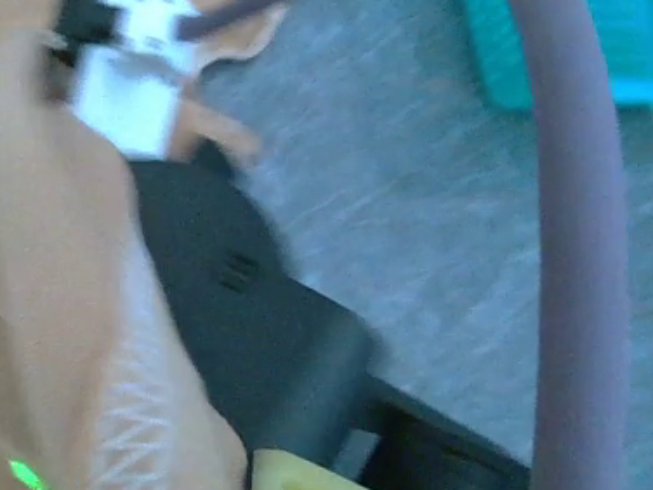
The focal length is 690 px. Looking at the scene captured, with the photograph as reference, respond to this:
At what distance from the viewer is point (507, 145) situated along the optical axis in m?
0.51

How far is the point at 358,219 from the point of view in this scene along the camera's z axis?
43.6 cm

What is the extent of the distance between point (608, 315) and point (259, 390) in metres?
0.05

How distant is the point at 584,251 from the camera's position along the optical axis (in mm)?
70

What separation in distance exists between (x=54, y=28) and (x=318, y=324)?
142mm

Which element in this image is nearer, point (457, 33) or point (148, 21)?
point (148, 21)

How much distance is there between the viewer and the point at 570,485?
0.225 feet

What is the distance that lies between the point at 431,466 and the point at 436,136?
0.34 meters

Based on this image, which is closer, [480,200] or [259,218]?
[259,218]

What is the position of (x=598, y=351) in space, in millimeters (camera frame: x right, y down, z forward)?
(26, 10, 68)

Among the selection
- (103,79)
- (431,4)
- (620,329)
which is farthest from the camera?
(431,4)

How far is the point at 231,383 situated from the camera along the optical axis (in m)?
0.10

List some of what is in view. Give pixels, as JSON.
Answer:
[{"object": "purple cable", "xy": [568, 258]}]

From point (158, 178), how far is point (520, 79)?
396 millimetres

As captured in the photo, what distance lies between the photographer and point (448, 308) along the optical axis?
1.492 ft

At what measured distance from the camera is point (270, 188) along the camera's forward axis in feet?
1.35

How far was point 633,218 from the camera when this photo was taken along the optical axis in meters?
0.55

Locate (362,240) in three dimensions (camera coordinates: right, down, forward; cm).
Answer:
(2.1, -0.3, 43.4)
